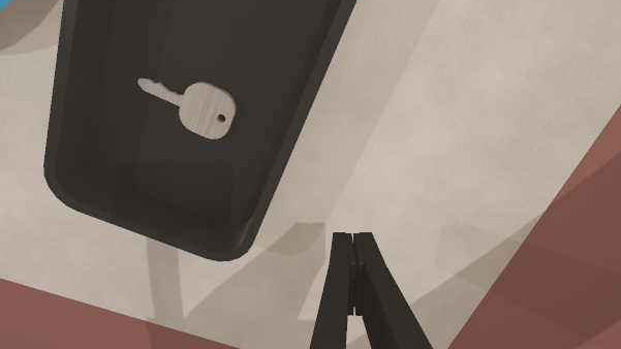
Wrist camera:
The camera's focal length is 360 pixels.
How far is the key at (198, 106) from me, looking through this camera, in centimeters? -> 16.3 cm
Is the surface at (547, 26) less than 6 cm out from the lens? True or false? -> false
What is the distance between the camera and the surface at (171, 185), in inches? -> 7.2 in
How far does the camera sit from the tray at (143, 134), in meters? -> 0.174 m
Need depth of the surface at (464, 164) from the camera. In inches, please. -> 6.8 in
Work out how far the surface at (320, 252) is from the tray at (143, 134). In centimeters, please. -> 10.9 cm
